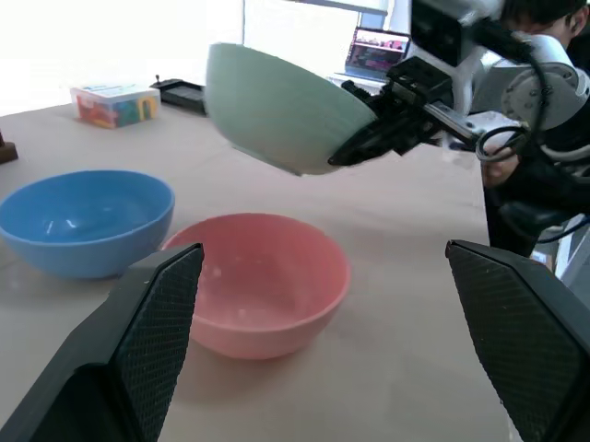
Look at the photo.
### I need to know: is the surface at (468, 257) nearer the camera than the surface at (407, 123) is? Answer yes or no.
Yes

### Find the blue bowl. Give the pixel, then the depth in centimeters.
(84, 216), 35.5cm

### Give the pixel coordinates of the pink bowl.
(263, 294)

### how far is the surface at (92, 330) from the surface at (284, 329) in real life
15.0cm

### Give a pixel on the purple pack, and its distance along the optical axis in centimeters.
This photo doesn't show any purple pack.

